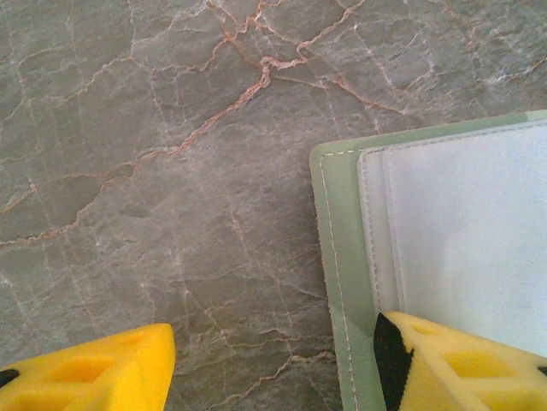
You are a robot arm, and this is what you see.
The vector from the card holder at (338, 257) to pixel (359, 185) has a length of 2.2 centimeters.
The distance of pixel (291, 202) from pixel (361, 255) is about 2.6 centimeters.
Taking depth into account, pixel (469, 202) and pixel (230, 18) are 9.2 centimeters apart.
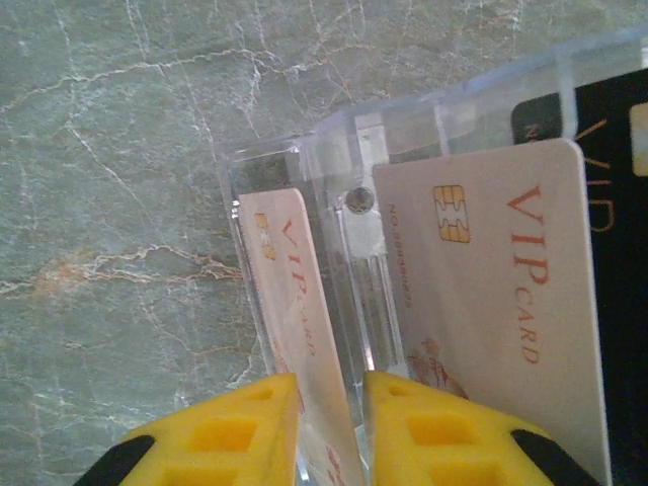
The vector from pixel (45, 74) to the black card at (620, 152) has a length of 13.6 centimeters.
The distance of pixel (360, 94) from pixel (176, 395) is about 11.2 centimeters.
Taking depth into account, pixel (23, 263) and pixel (95, 443) are 6.1 centimeters apart.
